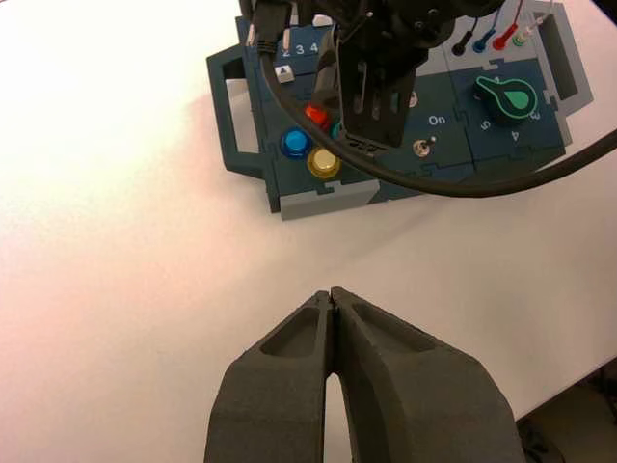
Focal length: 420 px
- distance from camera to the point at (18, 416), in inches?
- 17.3 in.
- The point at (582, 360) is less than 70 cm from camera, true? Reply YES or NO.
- YES.
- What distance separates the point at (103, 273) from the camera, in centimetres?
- 46.9 cm.
